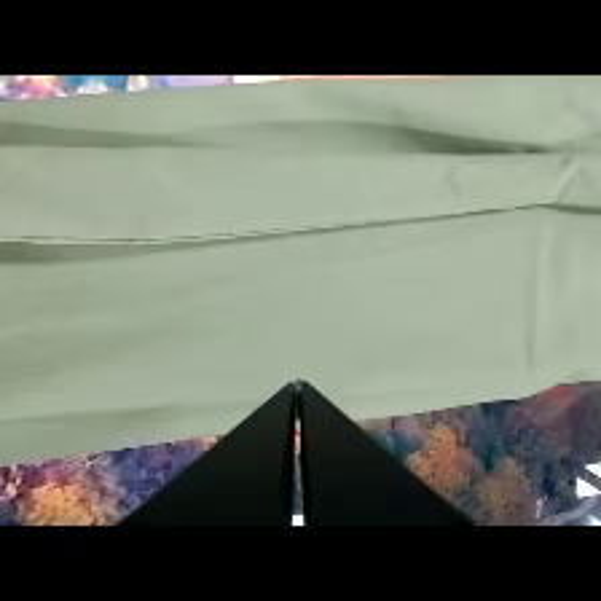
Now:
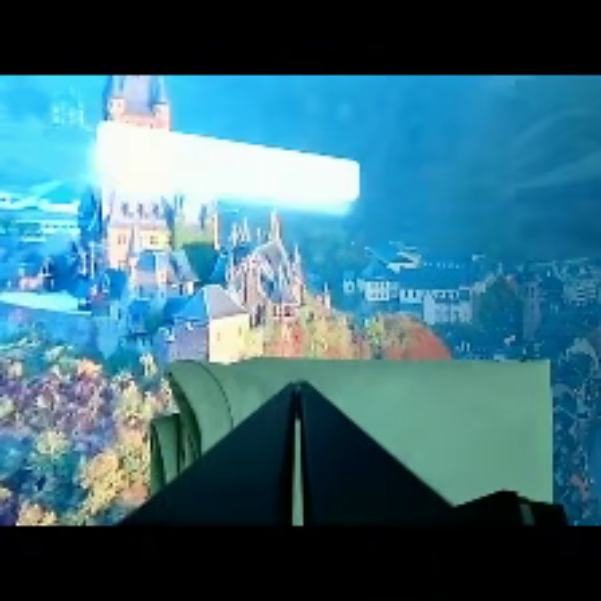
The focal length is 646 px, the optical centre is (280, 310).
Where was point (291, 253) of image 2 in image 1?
out of view
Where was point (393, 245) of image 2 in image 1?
out of view
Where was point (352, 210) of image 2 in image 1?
out of view
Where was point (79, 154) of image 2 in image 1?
out of view
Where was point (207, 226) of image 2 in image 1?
out of view
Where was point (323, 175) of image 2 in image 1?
out of view
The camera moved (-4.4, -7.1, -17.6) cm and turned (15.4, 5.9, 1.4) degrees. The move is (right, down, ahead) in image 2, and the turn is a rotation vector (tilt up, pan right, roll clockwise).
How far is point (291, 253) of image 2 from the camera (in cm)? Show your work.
Same point in image 1: out of view, so can't triangulate
Depth by eye ≈ 46.4 cm
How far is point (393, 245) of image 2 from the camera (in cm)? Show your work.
Same point in image 1: out of view, so can't triangulate
Depth by eye ≈ 50.2 cm
